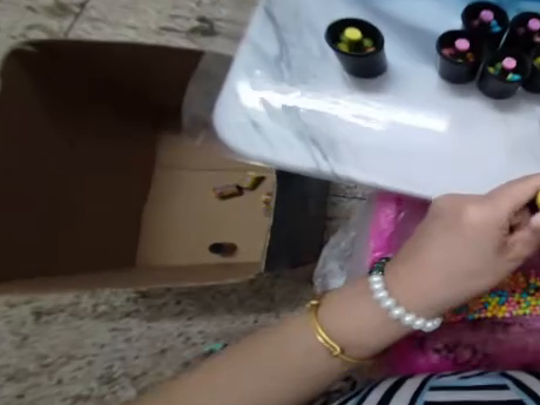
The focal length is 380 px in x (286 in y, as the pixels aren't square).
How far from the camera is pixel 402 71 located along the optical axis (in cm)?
26.7

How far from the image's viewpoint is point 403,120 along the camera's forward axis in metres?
0.26

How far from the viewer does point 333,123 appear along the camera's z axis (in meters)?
0.28

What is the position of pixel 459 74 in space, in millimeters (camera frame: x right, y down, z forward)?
(106, -118, 251)

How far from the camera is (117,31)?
1194 mm

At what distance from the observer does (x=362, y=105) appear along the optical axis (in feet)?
0.89

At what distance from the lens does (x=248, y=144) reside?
29.1 centimetres

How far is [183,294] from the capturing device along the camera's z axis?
111.1 centimetres

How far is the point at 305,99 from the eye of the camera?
0.929ft

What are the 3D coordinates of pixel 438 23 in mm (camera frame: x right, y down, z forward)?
(96, -173, 266)

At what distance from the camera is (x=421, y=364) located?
0.31m
